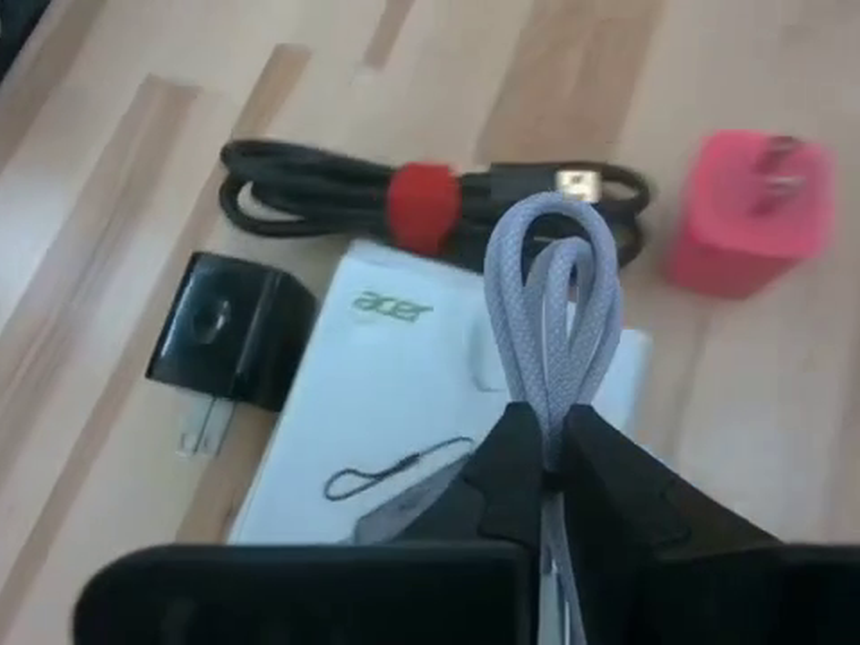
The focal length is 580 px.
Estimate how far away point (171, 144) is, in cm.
21.1
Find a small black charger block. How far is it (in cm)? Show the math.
Location: (242, 314)
Endpoints: (213, 396), (257, 263)
Size in pixels = sqrt((257 - 213)^2 + (396 - 263)^2) = 140 px
True size: about 3.8 cm
Depth = focal length * true size / size in pixels = 580 * 3.8 / 140 = 15.7 cm
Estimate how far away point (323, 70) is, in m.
0.22
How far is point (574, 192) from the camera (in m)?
0.18
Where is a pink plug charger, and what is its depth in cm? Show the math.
Location: (755, 226)
Endpoints: (683, 200), (828, 234)
Size in pixels = sqrt((828 - 683)^2 + (234 - 200)^2) = 149 px
True size: about 3.7 cm
Depth = focal length * true size / size in pixels = 580 * 3.7 / 149 = 14.4 cm
